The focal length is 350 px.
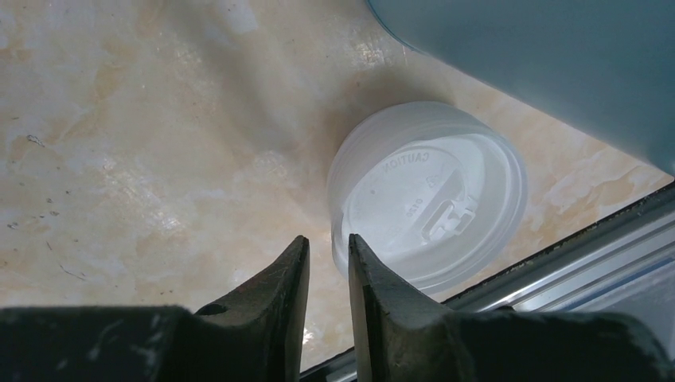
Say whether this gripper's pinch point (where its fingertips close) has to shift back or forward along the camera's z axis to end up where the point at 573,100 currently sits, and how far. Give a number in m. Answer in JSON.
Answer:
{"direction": "back", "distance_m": 0.073}

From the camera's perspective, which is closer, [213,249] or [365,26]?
[365,26]

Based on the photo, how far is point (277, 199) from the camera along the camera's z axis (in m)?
0.19

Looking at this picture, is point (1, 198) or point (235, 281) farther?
point (235, 281)

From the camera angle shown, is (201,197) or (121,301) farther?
(121,301)

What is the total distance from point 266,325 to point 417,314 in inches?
1.17

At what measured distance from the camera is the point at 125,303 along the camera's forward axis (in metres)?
0.21

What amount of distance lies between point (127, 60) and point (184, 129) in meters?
0.04

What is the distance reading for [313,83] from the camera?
0.530ft

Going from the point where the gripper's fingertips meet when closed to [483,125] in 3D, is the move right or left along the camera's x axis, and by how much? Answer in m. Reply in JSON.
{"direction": "right", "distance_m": 0.066}

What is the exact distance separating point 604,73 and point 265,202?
6.27 inches

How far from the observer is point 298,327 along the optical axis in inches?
4.41

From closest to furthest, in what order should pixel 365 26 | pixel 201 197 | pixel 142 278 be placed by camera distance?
1. pixel 365 26
2. pixel 201 197
3. pixel 142 278

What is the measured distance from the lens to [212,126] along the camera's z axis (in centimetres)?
16.3

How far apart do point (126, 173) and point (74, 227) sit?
0.04 m

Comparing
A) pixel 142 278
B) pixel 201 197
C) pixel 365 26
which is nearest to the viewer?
pixel 365 26

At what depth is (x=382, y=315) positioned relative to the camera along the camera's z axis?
6.6 centimetres

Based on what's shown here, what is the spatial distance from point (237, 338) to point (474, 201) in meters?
0.15

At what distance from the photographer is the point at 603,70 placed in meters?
0.06

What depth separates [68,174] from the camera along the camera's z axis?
0.16 meters

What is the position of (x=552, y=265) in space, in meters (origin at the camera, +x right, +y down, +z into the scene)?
(0.178, 0.060, 0.283)

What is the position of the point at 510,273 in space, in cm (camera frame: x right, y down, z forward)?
(14.0, 6.5, 27.8)

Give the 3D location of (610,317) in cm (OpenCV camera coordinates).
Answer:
(2.7, 1.2, 3.3)

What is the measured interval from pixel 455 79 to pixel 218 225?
0.15 metres

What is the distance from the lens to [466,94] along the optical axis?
0.18m

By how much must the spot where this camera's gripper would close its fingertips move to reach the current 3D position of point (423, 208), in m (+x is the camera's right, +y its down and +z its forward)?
(0.045, -0.013, 0.015)

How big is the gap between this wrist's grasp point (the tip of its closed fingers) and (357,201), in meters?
0.02
